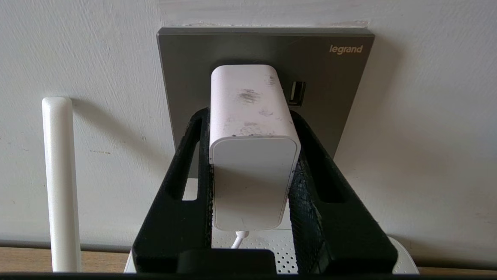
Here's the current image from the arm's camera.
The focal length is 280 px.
The adapter at pixel (251,142), length end to end?
Answer: 7.0cm end to end.
Need depth of the adapter at pixel (251,142) from the camera.
Answer: Somewhere near 9.0cm.
Width across the adapter at pixel (251,142), please.
Answer: Maybe 3.0cm.
How far does the camera sit from the socket at pixel (265,52)?
Answer: I'd estimate 11.7cm.
